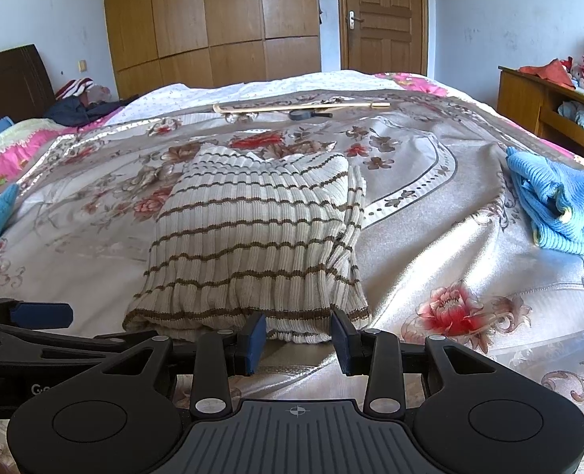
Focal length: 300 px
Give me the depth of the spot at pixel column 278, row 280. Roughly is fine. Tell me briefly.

I'd say 0.2 m.

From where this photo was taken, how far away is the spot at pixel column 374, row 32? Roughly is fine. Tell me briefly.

About 2.3 m.

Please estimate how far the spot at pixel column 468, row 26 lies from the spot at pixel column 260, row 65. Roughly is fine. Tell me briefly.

Around 1.9 m, point to point.

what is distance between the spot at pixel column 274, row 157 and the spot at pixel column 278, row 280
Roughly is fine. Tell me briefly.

0.3 m or so.

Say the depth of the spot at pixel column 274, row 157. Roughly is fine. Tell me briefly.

Approximately 0.4 m.

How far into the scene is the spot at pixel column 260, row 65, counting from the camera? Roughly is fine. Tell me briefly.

Estimated at 2.0 m.

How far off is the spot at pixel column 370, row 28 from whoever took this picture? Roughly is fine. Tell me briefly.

Depth: 2.3 m.

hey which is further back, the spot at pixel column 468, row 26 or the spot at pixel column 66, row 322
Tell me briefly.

The spot at pixel column 468, row 26 is the farther one.

